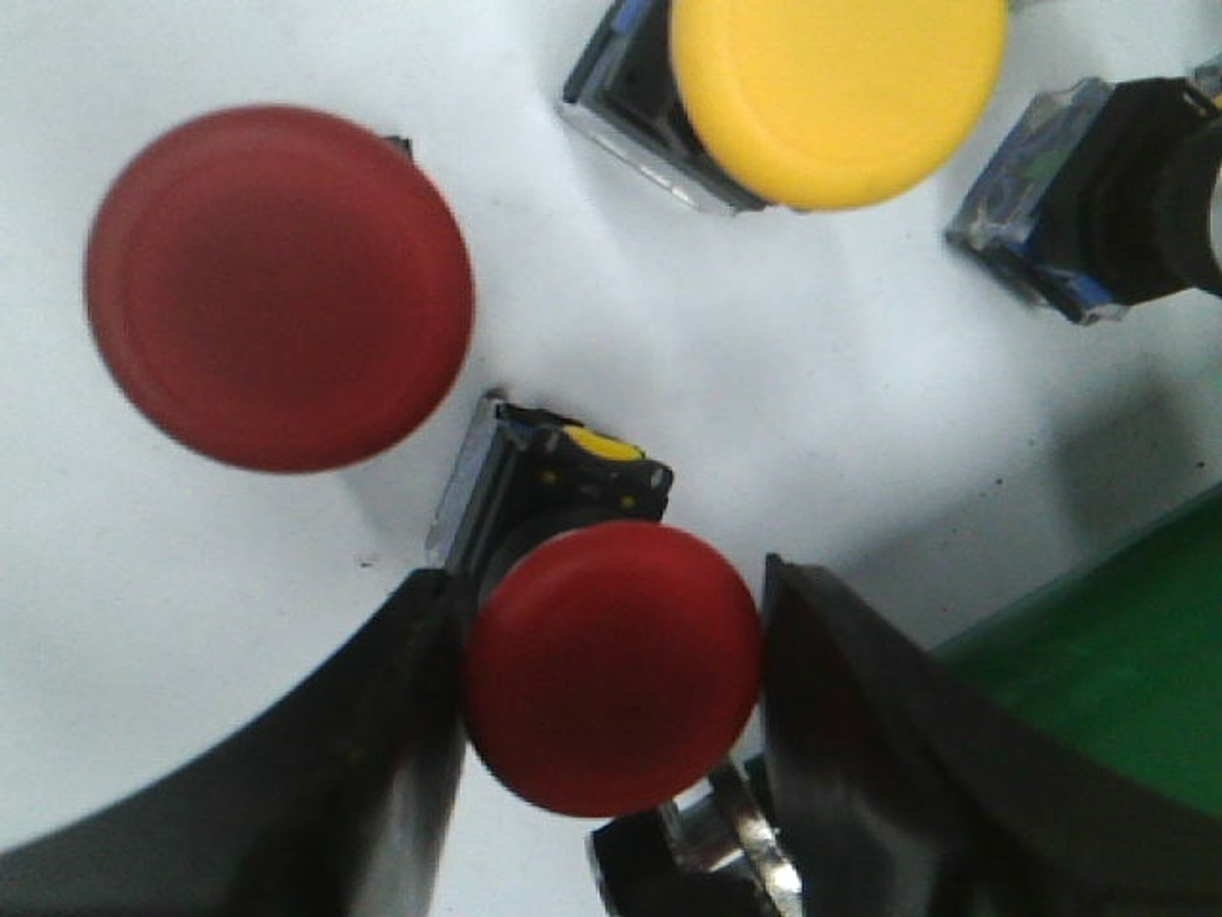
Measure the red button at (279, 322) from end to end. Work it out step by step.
Actual span ≈ 3.7 cm
Endpoints: (279, 107), (279, 470)
Span in the image = 470 - 107 = 363 px
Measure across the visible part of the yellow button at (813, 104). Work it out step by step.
Actual span ≈ 3.5 cm
Endpoints: (684, 104), (984, 104)
Span in the image = 984 - 684 = 300 px
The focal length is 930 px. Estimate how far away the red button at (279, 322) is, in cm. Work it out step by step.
Distance = focal length · actual span / span in the image = 930 · 3.7 / 363 = 9.5 cm
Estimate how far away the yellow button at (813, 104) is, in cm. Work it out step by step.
Distance = focal length · actual span / span in the image = 930 · 3.5 / 300 = 10.8 cm
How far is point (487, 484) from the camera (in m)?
0.147
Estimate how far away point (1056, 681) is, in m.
0.137
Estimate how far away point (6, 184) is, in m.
0.155
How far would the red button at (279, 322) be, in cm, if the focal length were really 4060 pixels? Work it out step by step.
Distance = focal length · actual span / span in the image = 4060 · 3.7 / 363 = 41.4 cm
